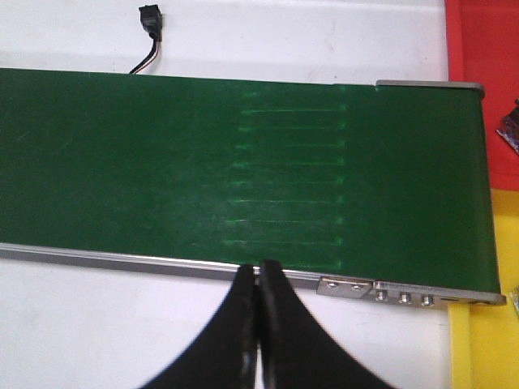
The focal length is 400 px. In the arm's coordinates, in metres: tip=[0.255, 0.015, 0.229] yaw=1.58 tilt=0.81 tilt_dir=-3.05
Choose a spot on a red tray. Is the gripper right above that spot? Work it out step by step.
Red tray: at (482, 26)
Going straight down, the gripper lands at: (289, 337)
Offset right in the image ≈ 0.207 m
Offset up in the image ≈ 0.294 m
Image right, in the arm's axes = (cos(yaw), sin(yaw)) = (cos(1.58), sin(1.58)) = (-0.009, 1.000)
Image up, in the arm's axes = (-sin(yaw), cos(yaw)) = (-1.000, -0.009)
Move = offset right × image right + offset up × image up = 0.207 × (-0.009, 1.000) + 0.294 × (-1.000, -0.009) = (-0.296, 0.204) m
Target = tip + move = (0.255, 0.015) + (-0.296, 0.204) = (-0.041, 0.219) m
Length of the move = √((-0.296)² + 0.204²) = 0.359 m
Lined up (within 0.02 m)? 0.359 ≥ 0.02, so no
